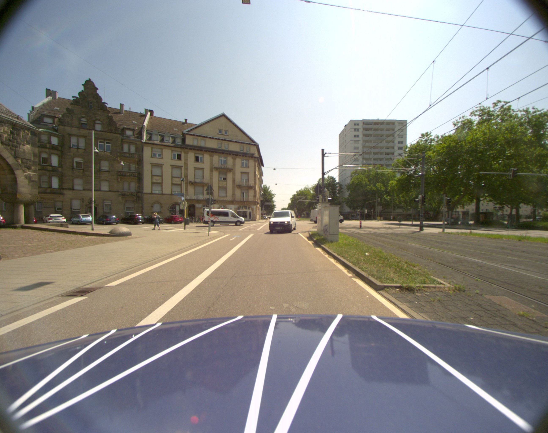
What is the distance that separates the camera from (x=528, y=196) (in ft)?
103

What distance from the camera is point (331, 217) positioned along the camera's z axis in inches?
367

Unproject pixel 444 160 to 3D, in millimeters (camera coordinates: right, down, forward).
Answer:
(28434, -9718, 32351)

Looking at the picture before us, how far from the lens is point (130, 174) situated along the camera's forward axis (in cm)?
3537

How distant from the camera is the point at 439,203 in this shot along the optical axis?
225 feet

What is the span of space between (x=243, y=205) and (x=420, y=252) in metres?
40.1

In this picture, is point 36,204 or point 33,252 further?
point 36,204

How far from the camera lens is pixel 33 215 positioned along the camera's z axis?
12.3 meters

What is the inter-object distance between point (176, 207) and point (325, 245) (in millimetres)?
43631

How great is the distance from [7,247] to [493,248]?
2215 centimetres

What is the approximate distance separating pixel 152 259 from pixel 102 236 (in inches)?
303

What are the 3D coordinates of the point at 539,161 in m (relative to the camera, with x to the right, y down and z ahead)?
(44.06, -9.53, 32.08)

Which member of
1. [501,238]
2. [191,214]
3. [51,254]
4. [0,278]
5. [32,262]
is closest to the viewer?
[0,278]

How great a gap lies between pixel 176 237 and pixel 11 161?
976 centimetres

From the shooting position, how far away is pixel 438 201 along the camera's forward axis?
68268 mm

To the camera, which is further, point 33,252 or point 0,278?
point 33,252

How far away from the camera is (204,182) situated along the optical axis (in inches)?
1636

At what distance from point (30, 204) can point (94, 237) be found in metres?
4.38

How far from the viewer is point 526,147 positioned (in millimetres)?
28150

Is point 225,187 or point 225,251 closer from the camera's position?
point 225,251

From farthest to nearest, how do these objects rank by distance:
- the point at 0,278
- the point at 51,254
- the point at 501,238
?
the point at 501,238 → the point at 51,254 → the point at 0,278

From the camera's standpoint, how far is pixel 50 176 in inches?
1216

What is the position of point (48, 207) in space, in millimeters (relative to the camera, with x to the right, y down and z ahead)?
(-37324, -1843, 31763)
